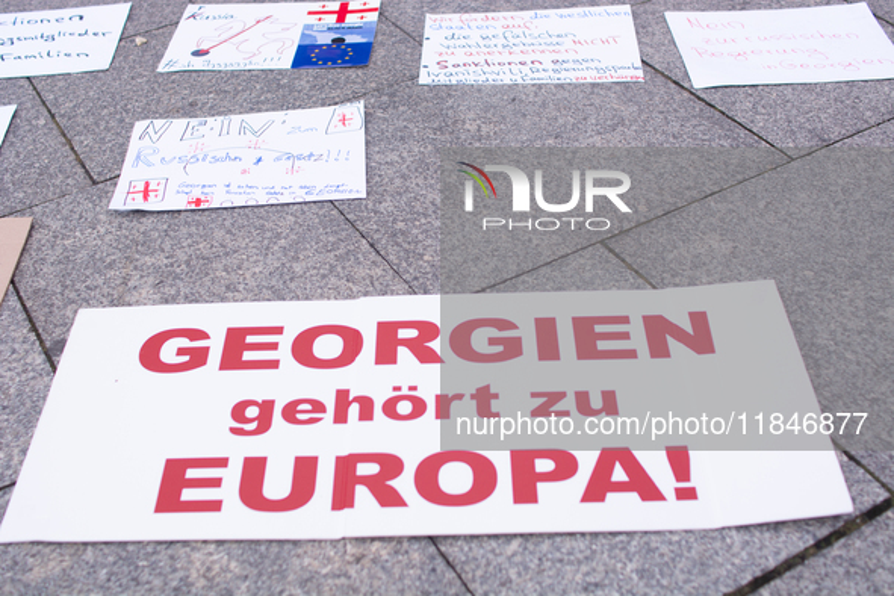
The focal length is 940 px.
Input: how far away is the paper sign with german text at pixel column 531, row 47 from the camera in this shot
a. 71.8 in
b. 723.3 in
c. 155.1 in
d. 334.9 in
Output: a
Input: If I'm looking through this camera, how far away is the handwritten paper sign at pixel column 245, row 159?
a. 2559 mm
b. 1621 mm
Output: b
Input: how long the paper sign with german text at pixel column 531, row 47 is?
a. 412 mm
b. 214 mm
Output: a
